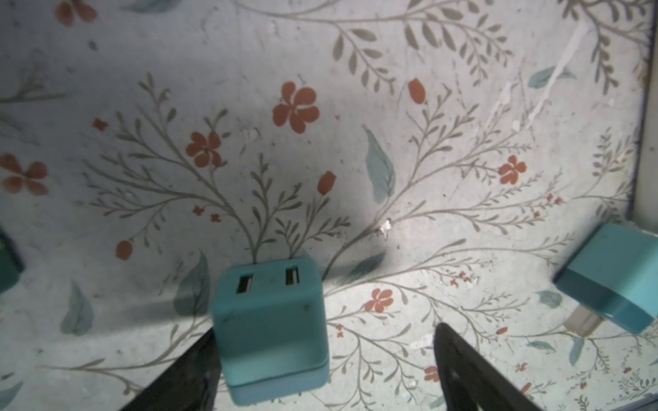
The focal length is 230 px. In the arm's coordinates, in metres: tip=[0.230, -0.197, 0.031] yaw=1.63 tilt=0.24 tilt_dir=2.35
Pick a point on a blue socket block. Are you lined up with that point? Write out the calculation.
Blue socket block: at (268, 304)
Where the gripper would land: (327, 338)
Offset right in the picture ≈ -0.022 m
Offset up in the picture ≈ 0.021 m
Picture right, in the arm's axes = (cos(yaw), sin(yaw)) = (cos(1.63), sin(1.63)) = (-0.059, 0.998)
Picture up, in the arm's axes = (-sin(yaw), cos(yaw)) = (-0.998, -0.059)
Move = offset right × picture right + offset up × picture up = -0.022 × (-0.059, 0.998) + 0.021 × (-0.998, -0.059) = (-0.020, -0.023) m
Target = tip + move = (0.230, -0.197) + (-0.020, -0.023) = (0.210, -0.220) m
Length of the move = √((-0.020)² + (-0.023)²) = 0.030 m
Lined up (within 0.02 m)? 0.030 ≥ 0.02, so no
